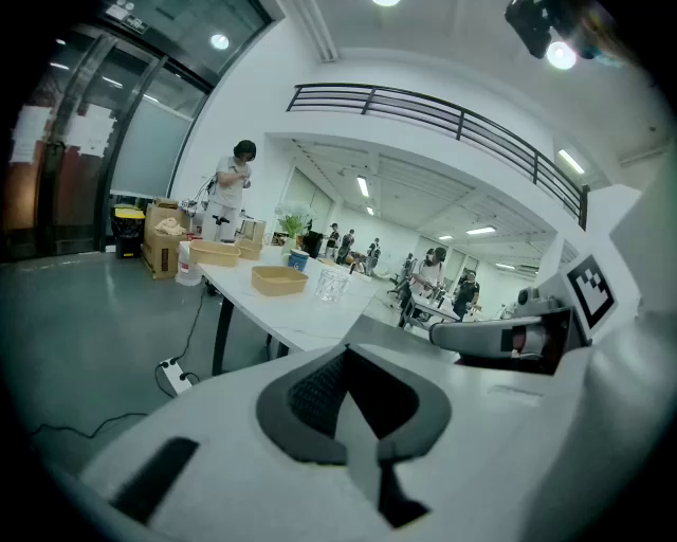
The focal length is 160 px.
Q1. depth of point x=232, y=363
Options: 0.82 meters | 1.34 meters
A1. 0.82 meters

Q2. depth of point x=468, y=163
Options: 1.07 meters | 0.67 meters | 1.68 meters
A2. 1.68 meters

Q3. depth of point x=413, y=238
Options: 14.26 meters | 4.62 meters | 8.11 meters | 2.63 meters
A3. 4.62 meters

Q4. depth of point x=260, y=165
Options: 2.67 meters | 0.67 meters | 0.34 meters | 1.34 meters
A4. 2.67 meters

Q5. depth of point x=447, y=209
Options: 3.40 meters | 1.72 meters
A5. 3.40 meters

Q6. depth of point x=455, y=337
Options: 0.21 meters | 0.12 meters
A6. 0.12 meters

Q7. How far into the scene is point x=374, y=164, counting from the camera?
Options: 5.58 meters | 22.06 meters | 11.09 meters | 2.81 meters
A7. 2.81 meters

